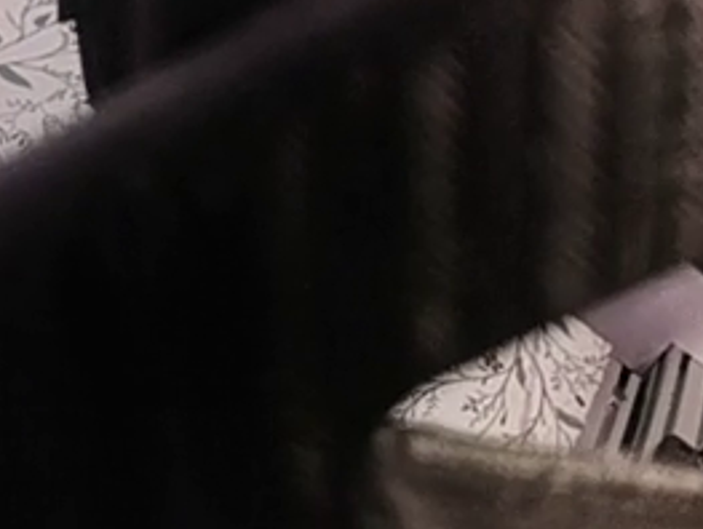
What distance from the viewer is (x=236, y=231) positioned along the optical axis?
0.035 meters

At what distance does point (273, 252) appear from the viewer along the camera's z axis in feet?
0.114

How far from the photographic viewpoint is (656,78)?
3.4 centimetres

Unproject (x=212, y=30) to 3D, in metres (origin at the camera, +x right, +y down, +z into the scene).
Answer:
(-0.006, -0.010, 0.037)

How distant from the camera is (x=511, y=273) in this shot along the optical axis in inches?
1.38

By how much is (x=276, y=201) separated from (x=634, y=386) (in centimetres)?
68.0

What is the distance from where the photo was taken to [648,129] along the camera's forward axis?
34 mm

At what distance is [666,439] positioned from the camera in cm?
61.9

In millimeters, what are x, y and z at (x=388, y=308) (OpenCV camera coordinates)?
(1, 2, 35)

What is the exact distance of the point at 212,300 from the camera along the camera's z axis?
35 mm

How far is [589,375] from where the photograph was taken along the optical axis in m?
0.637

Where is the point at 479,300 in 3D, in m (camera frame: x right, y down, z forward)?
(0.005, 0.001, 0.035)

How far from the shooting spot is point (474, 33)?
1.32 inches
